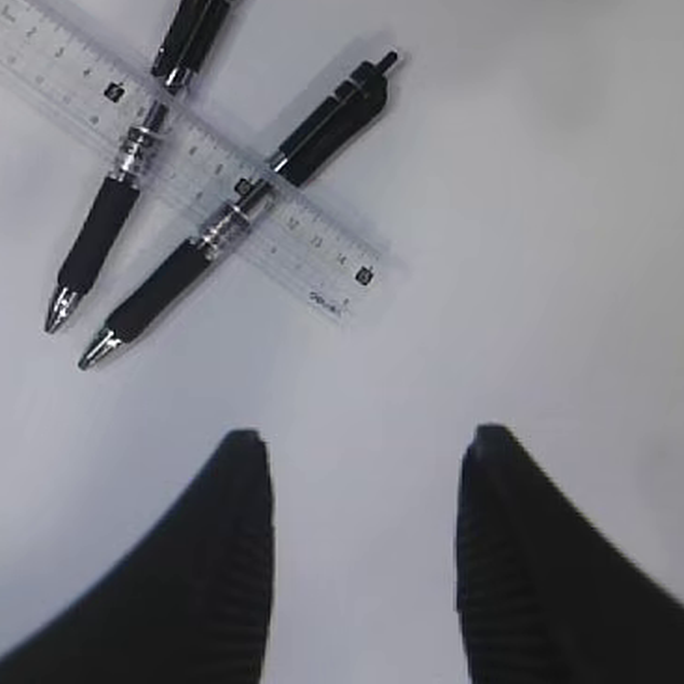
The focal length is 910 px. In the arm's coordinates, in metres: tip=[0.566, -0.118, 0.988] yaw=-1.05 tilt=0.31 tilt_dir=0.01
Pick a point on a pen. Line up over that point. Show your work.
Pen: pixel (356, 101)
Going straight down, the gripper lands at: (263, 248)
Error right in the image: about 0.031 m
Error up in the image: about 0.049 m
Image right, in the arm's axes = (cos(yaw), sin(yaw)) = (cos(-1.05), sin(-1.05)) = (0.498, -0.867)
Image up, in the arm's axes = (-sin(yaw), cos(yaw)) = (0.867, 0.498)
Move = error right * image right + error up * image up = 0.031 * (0.498, -0.867) + 0.049 * (0.867, 0.498) = (0.058, -0.002) m
New position = tip + move = (0.566, -0.118) + (0.058, -0.002) = (0.624, -0.120) m
Distance to move = sqrt(0.058^2 + (-0.002)^2) = 0.058 m
Lined up already (within 0.02 m)? 0.058 >= 0.02, so no
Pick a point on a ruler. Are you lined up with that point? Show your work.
Ruler: pixel (4, 19)
Going straight down, the gripper lands at: (263, 248)
Error right in the image: about -0.080 m
Error up in the image: about 0.074 m
Image right, in the arm's axes = (cos(yaw), sin(yaw)) = (cos(-1.05), sin(-1.05)) = (0.498, -0.867)
Image up, in the arm's axes = (-sin(yaw), cos(yaw)) = (0.867, 0.498)
Move = error right * image right + error up * image up = -0.080 * (0.498, -0.867) + 0.074 * (0.867, 0.498) = (0.024, 0.106) m
New position = tip + move = (0.566, -0.118) + (0.024, 0.106) = (0.590, -0.012) m
Distance to move = sqrt(0.024^2 + 0.106^2) = 0.109 m
Lined up (within 0.02 m)? 0.109 >= 0.02, so no
